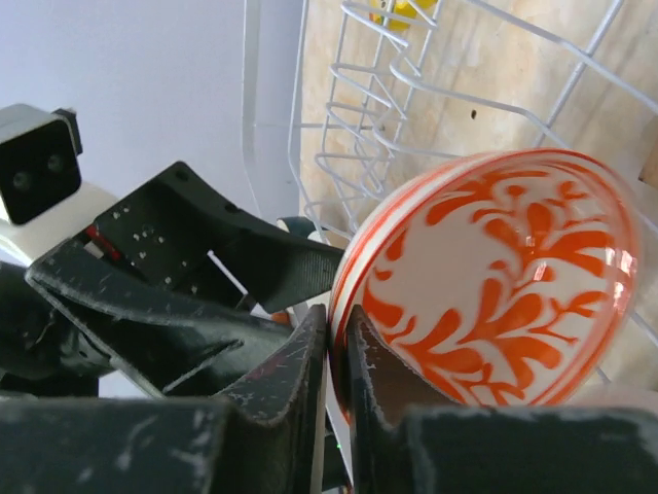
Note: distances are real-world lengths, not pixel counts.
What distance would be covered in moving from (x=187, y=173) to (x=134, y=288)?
0.279 feet

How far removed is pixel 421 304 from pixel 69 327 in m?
0.21

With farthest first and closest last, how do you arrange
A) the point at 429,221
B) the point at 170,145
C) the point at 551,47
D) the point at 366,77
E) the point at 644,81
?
the point at 170,145 > the point at 366,77 > the point at 551,47 > the point at 644,81 > the point at 429,221

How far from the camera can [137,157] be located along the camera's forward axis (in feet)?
1.98

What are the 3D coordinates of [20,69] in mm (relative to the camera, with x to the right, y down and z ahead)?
(-347, -200, 513)

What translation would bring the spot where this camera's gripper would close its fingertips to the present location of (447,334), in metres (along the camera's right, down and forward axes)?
(0.041, 0.011, 0.014)

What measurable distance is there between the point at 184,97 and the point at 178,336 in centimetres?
47.0

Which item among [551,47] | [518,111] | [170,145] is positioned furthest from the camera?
[170,145]

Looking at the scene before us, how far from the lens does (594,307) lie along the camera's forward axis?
0.532 feet

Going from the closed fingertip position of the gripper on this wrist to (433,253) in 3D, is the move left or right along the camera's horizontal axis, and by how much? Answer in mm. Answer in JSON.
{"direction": "right", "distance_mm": 32}

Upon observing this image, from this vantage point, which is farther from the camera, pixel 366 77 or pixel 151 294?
pixel 366 77

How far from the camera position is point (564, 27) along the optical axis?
201mm

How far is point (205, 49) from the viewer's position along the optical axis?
22.20 inches

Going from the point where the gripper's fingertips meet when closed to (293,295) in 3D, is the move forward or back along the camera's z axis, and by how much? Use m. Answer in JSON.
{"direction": "forward", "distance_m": 0.096}

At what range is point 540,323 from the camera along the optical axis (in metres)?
0.17

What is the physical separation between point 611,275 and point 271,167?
55.6cm

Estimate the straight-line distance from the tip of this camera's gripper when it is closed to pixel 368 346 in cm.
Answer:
4.7

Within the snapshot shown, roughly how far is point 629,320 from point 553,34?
13.8cm

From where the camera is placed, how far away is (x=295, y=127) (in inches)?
24.84

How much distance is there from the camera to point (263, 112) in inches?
24.55

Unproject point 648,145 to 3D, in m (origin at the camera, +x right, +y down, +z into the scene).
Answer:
(0.129, -0.041, 0.172)

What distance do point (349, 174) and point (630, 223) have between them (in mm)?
338

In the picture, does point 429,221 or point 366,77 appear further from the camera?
point 366,77

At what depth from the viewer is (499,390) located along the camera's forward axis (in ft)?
0.55

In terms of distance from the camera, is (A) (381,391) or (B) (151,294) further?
(B) (151,294)

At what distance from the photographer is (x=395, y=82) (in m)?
0.35

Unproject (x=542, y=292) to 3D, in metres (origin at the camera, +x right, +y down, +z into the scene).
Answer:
(0.082, 0.018, 0.167)
